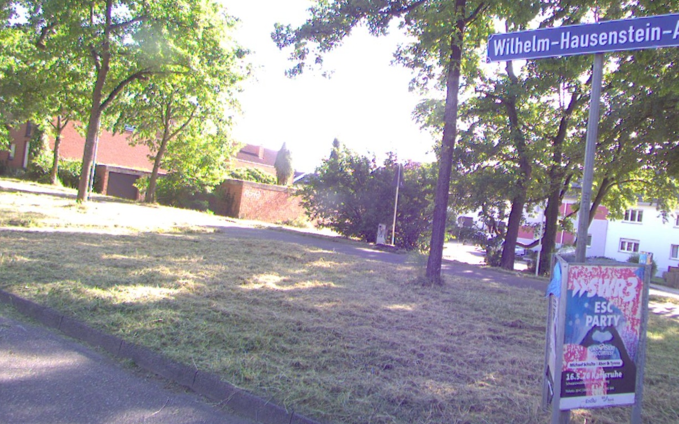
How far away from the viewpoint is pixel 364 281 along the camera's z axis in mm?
10061

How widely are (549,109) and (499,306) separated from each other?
16.9 m

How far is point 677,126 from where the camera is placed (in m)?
15.9

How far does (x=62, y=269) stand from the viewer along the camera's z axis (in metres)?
7.71

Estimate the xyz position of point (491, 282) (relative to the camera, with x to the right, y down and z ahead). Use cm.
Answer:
(357, 160, 1248)

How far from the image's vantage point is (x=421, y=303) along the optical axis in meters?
8.00

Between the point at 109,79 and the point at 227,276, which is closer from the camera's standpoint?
the point at 227,276

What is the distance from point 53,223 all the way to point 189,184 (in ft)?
55.8

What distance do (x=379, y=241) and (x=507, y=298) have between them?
1005 cm

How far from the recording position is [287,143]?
4251 cm

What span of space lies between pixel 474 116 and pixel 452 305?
18104mm

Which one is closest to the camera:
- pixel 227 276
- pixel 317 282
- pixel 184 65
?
pixel 227 276

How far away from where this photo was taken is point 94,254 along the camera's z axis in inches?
372

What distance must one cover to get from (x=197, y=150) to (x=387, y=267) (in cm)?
2080

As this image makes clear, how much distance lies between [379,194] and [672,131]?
1118 cm

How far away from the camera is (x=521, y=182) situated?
2099cm

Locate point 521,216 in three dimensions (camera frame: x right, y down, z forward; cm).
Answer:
(746, 19, 2171)

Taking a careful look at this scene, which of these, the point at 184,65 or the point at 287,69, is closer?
the point at 287,69

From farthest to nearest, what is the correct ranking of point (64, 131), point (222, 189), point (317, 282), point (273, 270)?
1. point (64, 131)
2. point (222, 189)
3. point (273, 270)
4. point (317, 282)

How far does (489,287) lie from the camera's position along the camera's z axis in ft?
36.2

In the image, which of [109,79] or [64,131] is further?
[64,131]

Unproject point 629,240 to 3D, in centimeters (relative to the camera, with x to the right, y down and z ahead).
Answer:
(2633, 252, 4726)

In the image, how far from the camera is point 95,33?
16.2m
